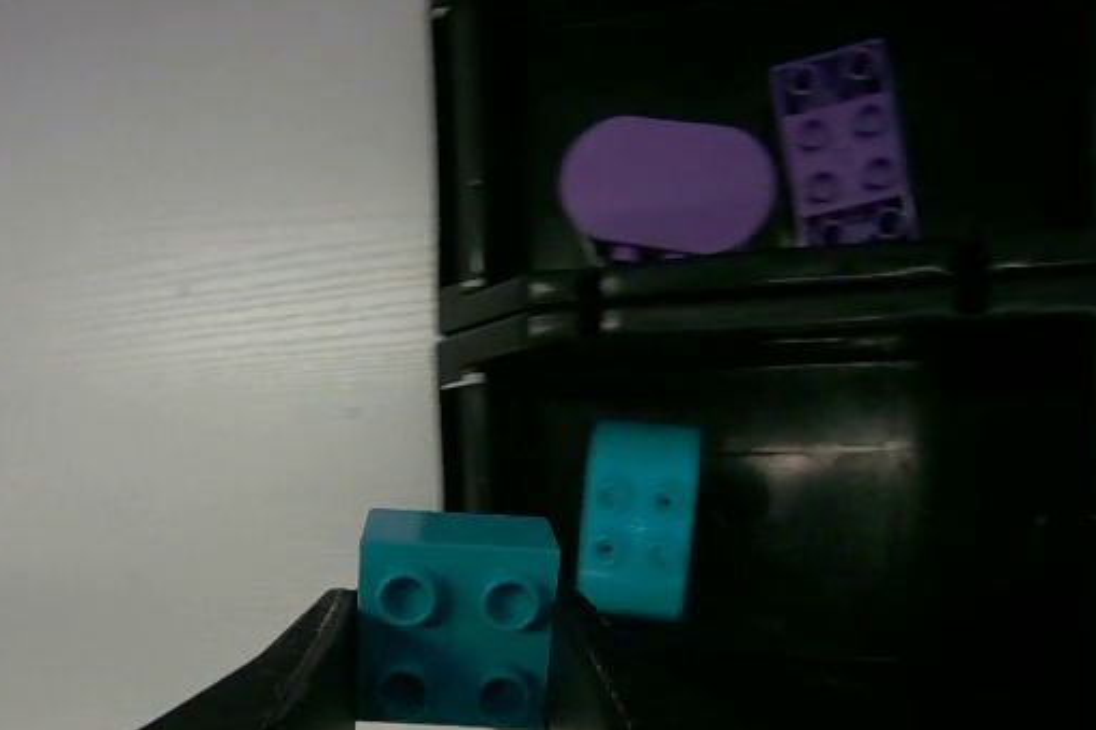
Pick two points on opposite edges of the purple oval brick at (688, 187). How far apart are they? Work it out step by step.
Actual size ≈ 6.4 cm
Edge pixels: (560, 173), (774, 197)
Size in pixels = sqrt((774 - 560)^2 + (197 - 173)^2) = 215 px
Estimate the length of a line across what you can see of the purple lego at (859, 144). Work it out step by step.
Actual size ≈ 3.3 cm
Edge pixels: (785, 157), (900, 137)
Size in pixels = sqrt((900 - 785)^2 + (157 - 137)^2) = 117 px
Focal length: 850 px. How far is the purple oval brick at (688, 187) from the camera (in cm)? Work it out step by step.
Depth = focal length * actual size / size in pixels = 850 * 6.4 / 215 = 25.3 cm
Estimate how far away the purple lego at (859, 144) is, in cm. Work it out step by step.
Depth = focal length * actual size / size in pixels = 850 * 3.3 / 117 = 24.0 cm
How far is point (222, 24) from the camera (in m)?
0.322
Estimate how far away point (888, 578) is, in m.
0.273
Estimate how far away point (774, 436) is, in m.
0.280
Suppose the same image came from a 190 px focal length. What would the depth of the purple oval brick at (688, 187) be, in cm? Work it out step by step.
Depth = focal length * actual size / size in pixels = 190 * 6.4 / 215 = 5.7 cm
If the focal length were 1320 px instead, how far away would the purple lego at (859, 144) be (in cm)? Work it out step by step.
Depth = focal length * actual size / size in pixels = 1320 * 3.3 / 117 = 37.2 cm
